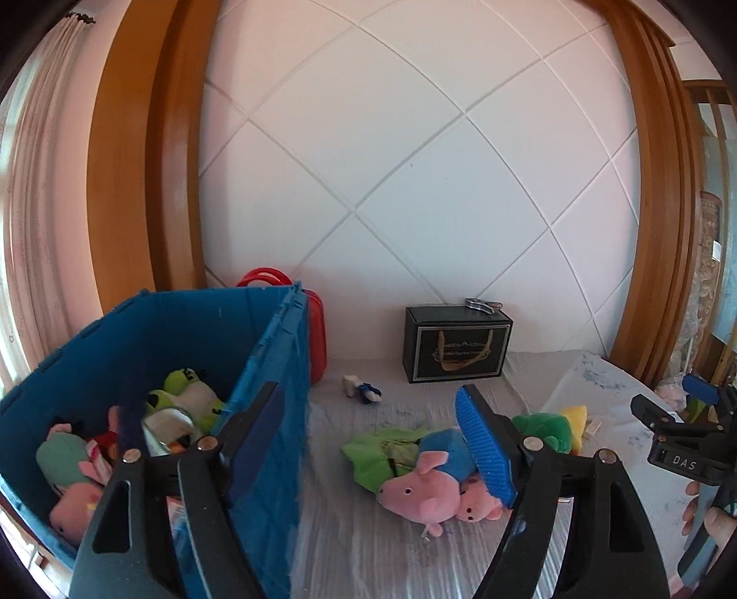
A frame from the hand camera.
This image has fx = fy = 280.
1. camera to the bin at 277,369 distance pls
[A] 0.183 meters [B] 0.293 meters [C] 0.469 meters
[B] 0.293 meters
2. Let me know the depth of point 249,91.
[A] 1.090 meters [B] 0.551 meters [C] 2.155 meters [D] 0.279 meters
[B] 0.551 meters
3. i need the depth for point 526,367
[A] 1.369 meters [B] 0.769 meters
[B] 0.769 meters
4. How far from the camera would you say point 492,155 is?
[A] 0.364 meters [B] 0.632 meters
[B] 0.632 meters
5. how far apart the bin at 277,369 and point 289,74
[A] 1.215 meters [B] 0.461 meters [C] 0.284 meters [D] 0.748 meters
[D] 0.748 meters
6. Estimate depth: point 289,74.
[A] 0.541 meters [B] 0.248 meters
[A] 0.541 meters
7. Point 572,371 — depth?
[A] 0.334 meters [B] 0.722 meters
[B] 0.722 meters
